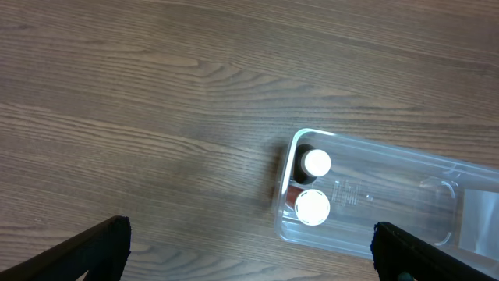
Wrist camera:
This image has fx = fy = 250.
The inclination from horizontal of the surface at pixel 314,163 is 5 deg.
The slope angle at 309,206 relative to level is 3 deg.
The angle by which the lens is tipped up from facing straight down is 8 deg.
